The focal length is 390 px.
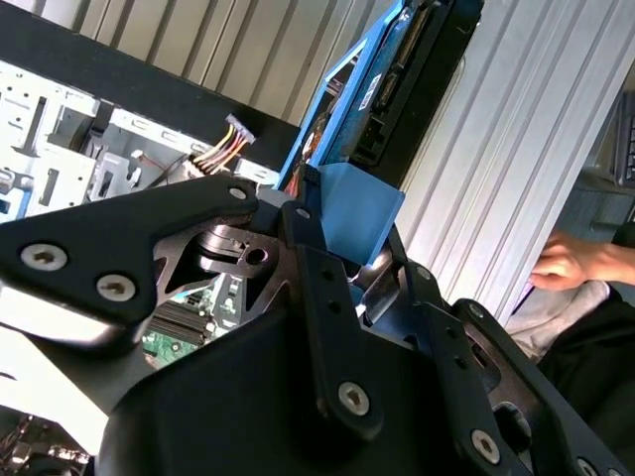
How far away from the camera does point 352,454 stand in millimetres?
62

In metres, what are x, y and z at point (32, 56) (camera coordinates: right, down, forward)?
(-0.191, -0.121, 0.261)

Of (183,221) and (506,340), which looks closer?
(183,221)

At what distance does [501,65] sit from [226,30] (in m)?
0.329

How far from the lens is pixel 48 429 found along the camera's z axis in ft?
1.477

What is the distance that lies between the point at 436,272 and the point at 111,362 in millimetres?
477

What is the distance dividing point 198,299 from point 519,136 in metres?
0.440

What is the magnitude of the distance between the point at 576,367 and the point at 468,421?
80.2 cm

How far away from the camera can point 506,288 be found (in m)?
0.516

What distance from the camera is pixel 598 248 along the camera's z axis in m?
0.628

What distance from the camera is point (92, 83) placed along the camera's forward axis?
0.268 m

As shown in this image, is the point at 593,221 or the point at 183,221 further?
the point at 593,221

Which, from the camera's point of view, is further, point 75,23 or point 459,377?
point 75,23

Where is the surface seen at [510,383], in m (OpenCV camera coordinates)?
(0.050, 0.038, 0.100)

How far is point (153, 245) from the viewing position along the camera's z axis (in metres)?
0.080

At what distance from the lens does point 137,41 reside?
16.63 inches

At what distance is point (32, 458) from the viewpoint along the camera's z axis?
0.408 metres

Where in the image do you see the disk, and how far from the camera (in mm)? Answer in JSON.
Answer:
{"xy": [397, 79], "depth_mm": 137}
